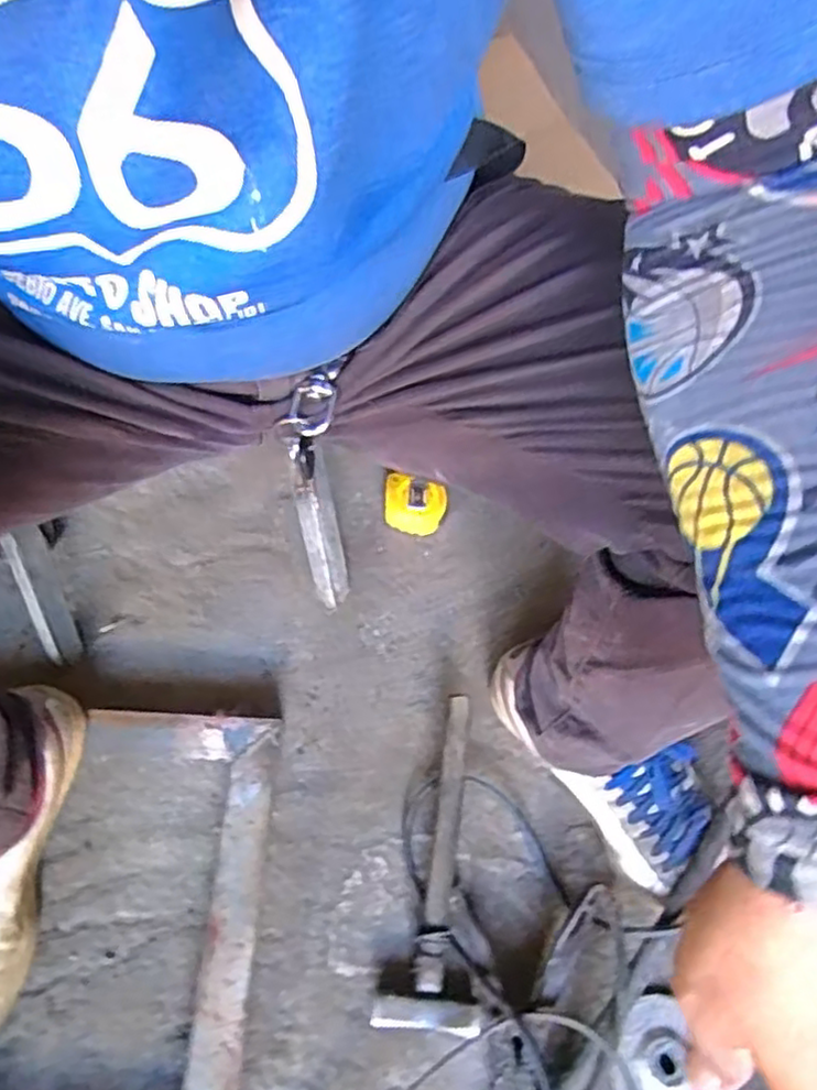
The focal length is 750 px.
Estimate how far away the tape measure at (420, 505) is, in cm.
79.2
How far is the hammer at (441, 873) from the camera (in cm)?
62.9
